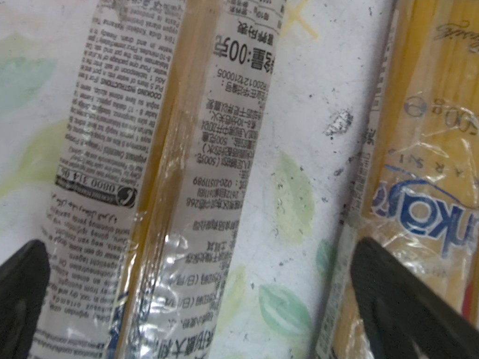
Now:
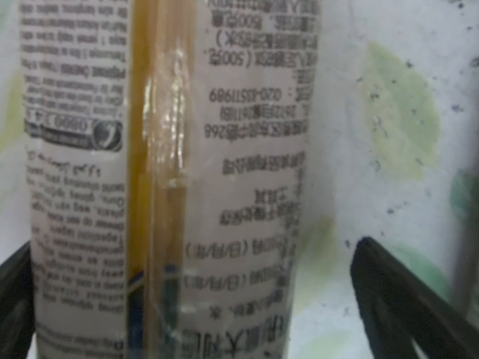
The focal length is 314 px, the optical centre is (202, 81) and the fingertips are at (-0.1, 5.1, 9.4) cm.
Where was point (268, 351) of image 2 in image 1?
[198, 357]
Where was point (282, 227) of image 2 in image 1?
[219, 268]
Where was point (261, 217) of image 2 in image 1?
[209, 260]
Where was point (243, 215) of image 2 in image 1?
[199, 257]
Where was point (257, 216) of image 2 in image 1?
[207, 259]
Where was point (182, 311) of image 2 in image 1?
[150, 322]
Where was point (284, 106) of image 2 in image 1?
[232, 191]
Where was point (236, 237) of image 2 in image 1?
[192, 272]
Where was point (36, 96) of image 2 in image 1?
[78, 163]
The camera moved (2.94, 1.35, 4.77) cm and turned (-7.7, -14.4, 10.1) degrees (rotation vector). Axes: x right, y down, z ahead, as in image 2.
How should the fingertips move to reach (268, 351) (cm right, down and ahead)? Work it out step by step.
Same point in image 1: (198, 357)
Lens distortion: small, but non-square pixels can throw off triangulation
Depth by eye: about 8.1 cm
Right of the camera: about 1.7 cm
Down from the camera: about 6.5 cm
From the fingertips = (right, down, depth) - fingertips = (1.7, 6.5, 8.1) - (-0.1, 5.1, 9.4) = (1.8, 1.4, -1.3) cm
Would the fingertips close on that exact spot? yes
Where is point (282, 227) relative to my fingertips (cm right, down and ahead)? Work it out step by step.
Same point in image 1: (219, 268)
Lens distortion: small
Corrected for the turn = (219, 268) rotated by (7.7, 14.4, -10.1) degrees = (326, 211)
Disparity in x = 326 - 282 = 44 px
Pixels from centre = 326 - 202 = 124 px
Depth = (focal length * move right - pixels from centre * move ahead) / disparity = (314 * 2.94 - 124 * 4.77) / 44 = (923.16 - 591.48) / 44 = 331.68 / 44 = 7.5 cm
Right of the camera: about 1.9 cm
Down from the camera: about 3.3 cm
From the fingertips = (right, down, depth) - fingertips = (1.9, 3.3, 7.5) - (-0.1, 5.1, 9.4) = (2.0, -1.8, -1.9) cm
Would the fingertips close on that exact spot? no
